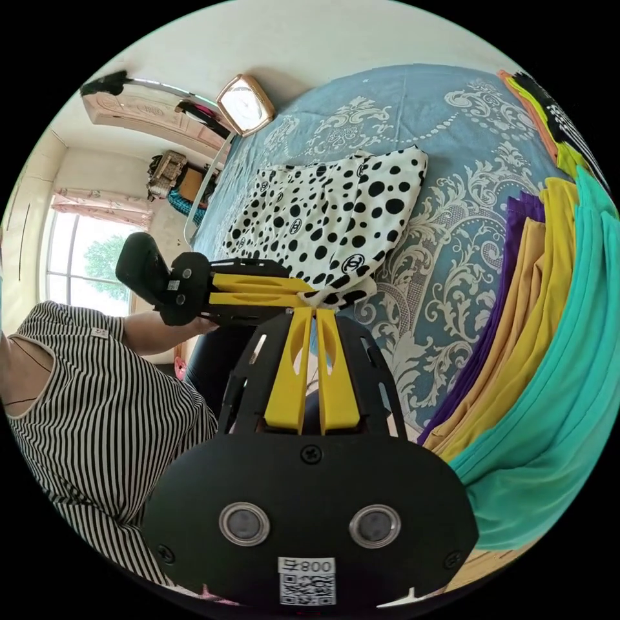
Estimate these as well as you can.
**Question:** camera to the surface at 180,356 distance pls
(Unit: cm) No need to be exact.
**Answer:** 293

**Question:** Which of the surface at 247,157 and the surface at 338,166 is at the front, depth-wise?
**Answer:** surface at 338,166

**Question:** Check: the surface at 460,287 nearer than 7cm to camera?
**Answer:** No.

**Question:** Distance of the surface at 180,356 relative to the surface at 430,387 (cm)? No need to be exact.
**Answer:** 390

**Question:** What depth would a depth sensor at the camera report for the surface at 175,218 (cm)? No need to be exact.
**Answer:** 202

